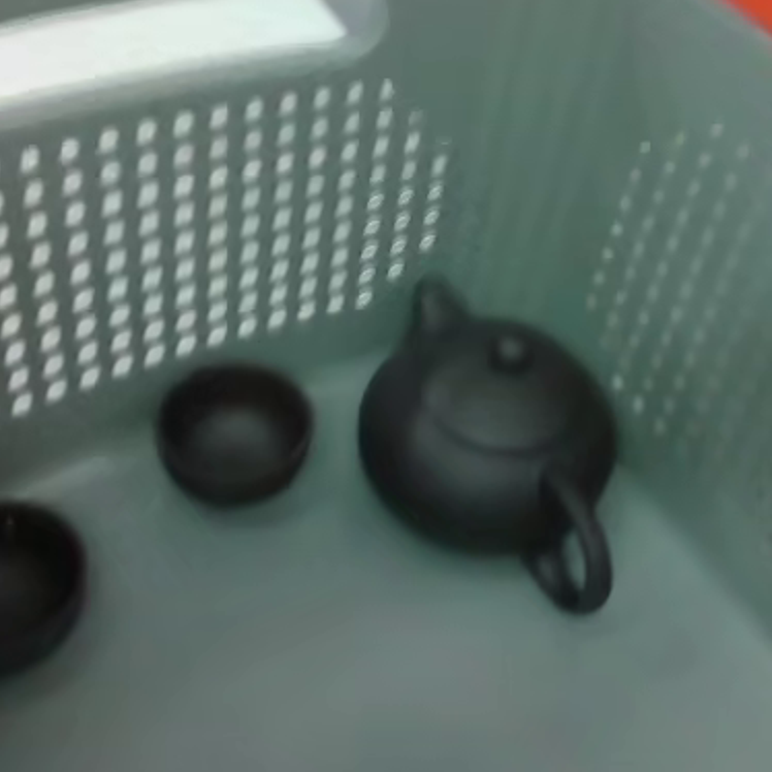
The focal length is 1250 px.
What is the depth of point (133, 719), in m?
0.339
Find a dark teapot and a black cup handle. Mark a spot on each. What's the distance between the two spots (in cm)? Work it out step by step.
Dark teapot: pixel (484, 422), depth ≈ 37.0 cm
Black cup handle: pixel (548, 566), depth ≈ 38.1 cm
Difference in the image plane ≈ 4.9 cm
Depth difference = 38.1 - 37.0 = 1.1 cm
Straight-line distance = √(difference in the image plane² + depth difference²) = √(4.9² + 1.1²) = 5.0 cm
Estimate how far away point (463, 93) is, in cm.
38.0
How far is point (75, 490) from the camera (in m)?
0.387
